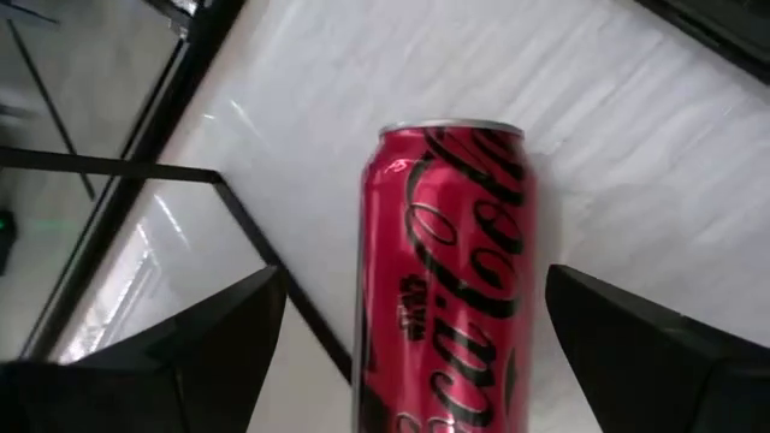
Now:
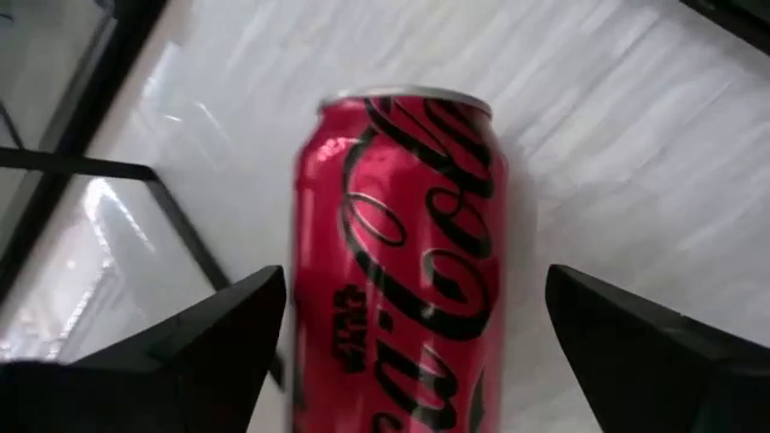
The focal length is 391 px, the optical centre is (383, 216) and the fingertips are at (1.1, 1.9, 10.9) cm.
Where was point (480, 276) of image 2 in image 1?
[515, 269]
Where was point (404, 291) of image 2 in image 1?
[456, 280]
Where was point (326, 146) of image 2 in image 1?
[390, 165]
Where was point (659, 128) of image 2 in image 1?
[670, 143]
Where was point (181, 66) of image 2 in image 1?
[246, 84]
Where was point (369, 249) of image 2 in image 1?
[428, 247]
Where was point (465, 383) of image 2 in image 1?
[502, 351]
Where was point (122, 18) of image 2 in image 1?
[194, 41]
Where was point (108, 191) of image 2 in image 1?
[179, 193]
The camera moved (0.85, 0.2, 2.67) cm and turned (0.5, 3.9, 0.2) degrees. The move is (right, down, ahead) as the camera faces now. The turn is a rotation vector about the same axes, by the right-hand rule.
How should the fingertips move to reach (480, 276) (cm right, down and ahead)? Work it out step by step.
In image 1: (515, 269)
Lens distortion: small
Without the rotation = (515, 269) rotated by (-0.5, -3.9, -0.2) degrees = (486, 271)
Disparity in x = 486 - 480 = 6 px, too small to triangulate
Depth ≈ 9.8 cm
Right of the camera = (x - centre x) · depth / focal length = (480 - 383) · 9.8 / 391 = 2.4 cm
Down from the camera = (y - centre y) · depth / focal length = (276 - 216) · 9.8 / 391 = 1.5 cm
From the fingertips = (right, down, depth) - fingertips = (2.4, 1.5, 9.8) - (1.1, 1.9, 10.9) = (1.3, -0.4, -1.1) cm
Between the fingers? yes
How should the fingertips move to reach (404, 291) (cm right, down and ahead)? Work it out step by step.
In image 1: (456, 280)
Lens distortion: small
Without the rotation = (456, 280) rotated by (-0.5, -3.9, -0.2) degrees = (429, 283)
Disparity in x = 429 - 404 = 25 px
Pixels from centre = 429 - 383 = 46 px
Depth = (focal length · move right - pixels from centre · move ahead) / disparity = (391 · 0.85 - 46 · 2.67) / 25 = (332.35 - 122.82) / 25 = 209.53 / 25 = 8.4 cm
Right of the camera = (x - centre x) · depth / focal length = (404 - 383) · 8.4 / 391 = 0.5 cm
Down from the camera = (y - centre y) · depth / focal length = (291 - 216) · 8.4 / 391 = 1.6 cm
From the fingertips = (right, down, depth) - fingertips = (0.5, 1.6, 8.4) - (1.1, 1.9, 10.9) = (-0.6, -0.3, -2.5) cm
Between the fingers? maybe
